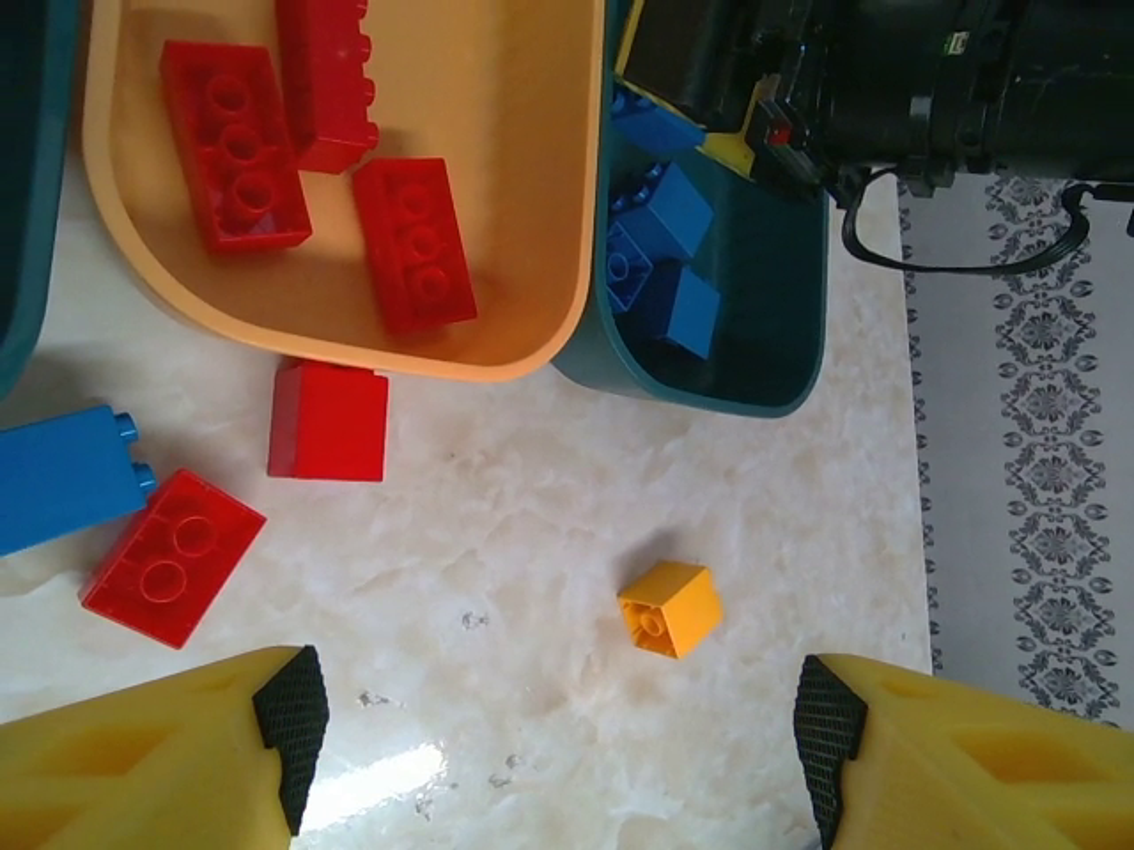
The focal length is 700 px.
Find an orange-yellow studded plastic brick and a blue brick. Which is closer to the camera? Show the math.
Orange-yellow studded plastic brick: at (670, 606), depth ≈ 34.1 cm
Blue brick: at (68, 473), depth ≈ 19.1 cm
Depths: 19.1 < 34.1
Closer: blue brick
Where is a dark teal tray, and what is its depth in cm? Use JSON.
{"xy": [762, 255], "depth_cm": 39.3}
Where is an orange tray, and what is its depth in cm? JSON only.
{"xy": [489, 84], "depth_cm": 30.9}
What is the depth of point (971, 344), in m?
0.614
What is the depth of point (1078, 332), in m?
0.552
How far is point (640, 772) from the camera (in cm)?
36.9
